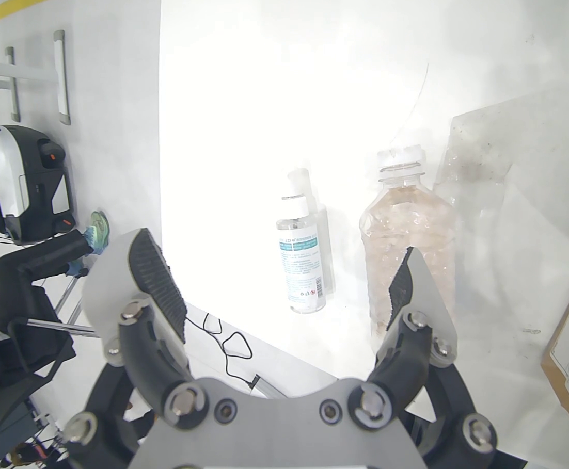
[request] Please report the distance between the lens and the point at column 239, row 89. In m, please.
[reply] 0.246 meters.
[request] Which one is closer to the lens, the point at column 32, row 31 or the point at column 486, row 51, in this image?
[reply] The point at column 486, row 51.
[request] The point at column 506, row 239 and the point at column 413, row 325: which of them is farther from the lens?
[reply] The point at column 506, row 239.
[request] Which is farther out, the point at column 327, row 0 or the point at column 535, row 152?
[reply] The point at column 327, row 0.
